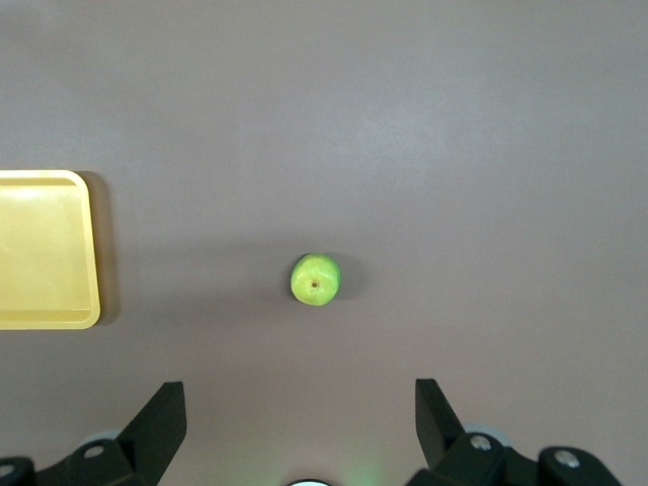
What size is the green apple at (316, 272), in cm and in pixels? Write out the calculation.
Physical size ≈ 7.8 cm
Edge pixels: (310, 303), (320, 254)
Apparent size = √((320 − 310)² + (303 − 254)²) = 50 px
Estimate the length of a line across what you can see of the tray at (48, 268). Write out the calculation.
Physical size ≈ 26.4 cm
Edge pixels: (50, 170), (50, 328)
Apparent size = 328 − 170 = 158 px
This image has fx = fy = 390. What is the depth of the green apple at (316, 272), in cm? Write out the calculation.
Distance from the camera = focal length × physical size ÷ apparent size = 390 × 7.8 ÷ 50 = 60.8 cm
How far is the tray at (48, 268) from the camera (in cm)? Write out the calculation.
Distance from the camera = focal length × physical size ÷ apparent size = 390 × 26.4 ÷ 158 = 65.2 cm
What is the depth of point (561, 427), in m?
0.698
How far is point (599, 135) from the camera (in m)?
0.613
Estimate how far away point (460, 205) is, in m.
0.637
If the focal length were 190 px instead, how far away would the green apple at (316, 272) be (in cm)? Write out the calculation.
Distance from the camera = focal length × physical size ÷ apparent size = 190 × 7.8 ÷ 50 = 29.6 cm
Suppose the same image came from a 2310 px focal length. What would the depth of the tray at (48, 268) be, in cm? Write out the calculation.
Distance from the camera = focal length × physical size ÷ apparent size = 2310 × 26.4 ÷ 158 = 386.0 cm
